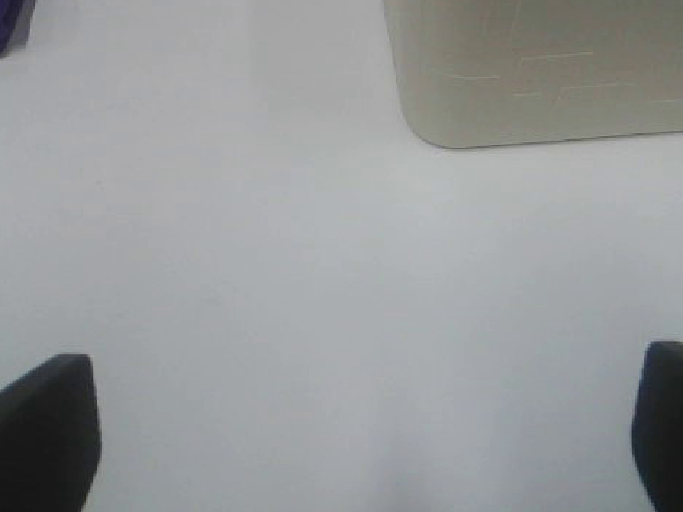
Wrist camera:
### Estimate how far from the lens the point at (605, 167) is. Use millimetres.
Around 384 millimetres.

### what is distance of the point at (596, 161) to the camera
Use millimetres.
Around 387 millimetres.

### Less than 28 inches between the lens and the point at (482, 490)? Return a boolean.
True

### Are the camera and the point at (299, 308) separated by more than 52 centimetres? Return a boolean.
False

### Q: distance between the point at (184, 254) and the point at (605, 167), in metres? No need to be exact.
Around 0.23 metres.

